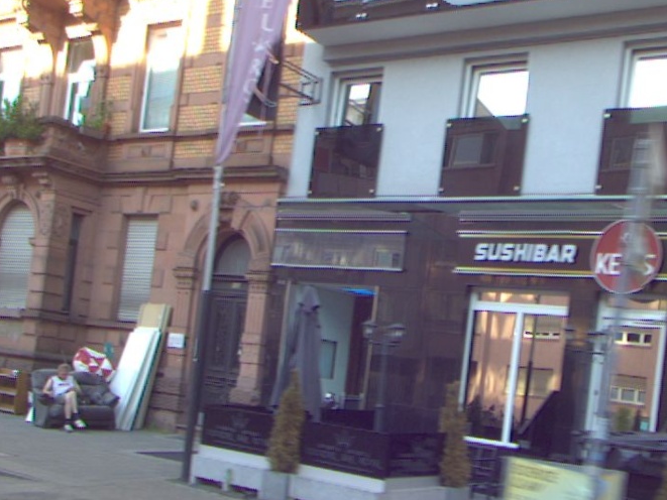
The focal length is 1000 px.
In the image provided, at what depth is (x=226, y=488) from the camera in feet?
39.4

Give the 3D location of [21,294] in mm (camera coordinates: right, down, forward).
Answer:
(-6374, 938, 21093)

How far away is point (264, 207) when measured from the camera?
1815 centimetres

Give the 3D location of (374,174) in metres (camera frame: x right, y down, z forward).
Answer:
(0.72, -1.18, 16.96)

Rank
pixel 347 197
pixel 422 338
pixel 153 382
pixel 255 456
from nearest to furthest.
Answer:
pixel 255 456, pixel 422 338, pixel 347 197, pixel 153 382

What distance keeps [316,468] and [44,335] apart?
10.5 meters

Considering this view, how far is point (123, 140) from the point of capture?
21.0m

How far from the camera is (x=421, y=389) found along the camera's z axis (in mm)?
15492

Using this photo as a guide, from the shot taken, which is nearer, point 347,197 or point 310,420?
point 310,420

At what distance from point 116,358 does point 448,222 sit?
26.4 feet

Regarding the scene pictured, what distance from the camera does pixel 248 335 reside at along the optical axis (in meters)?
17.9

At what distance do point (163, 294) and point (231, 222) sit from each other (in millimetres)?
2271

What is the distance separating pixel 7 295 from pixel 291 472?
462 inches

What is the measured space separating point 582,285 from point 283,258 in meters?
5.81

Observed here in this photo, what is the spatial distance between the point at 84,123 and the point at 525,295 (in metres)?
10.1

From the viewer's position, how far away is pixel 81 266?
21.0 meters

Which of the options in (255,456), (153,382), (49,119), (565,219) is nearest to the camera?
(255,456)

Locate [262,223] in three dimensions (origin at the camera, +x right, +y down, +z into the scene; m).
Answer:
(-1.23, -0.42, 18.20)

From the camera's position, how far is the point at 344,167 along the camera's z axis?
17342 mm

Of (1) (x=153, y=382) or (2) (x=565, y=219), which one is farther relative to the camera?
(1) (x=153, y=382)

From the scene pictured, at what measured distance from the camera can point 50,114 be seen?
22888 mm

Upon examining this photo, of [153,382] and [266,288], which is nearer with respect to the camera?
[266,288]

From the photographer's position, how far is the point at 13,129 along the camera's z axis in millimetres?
20417
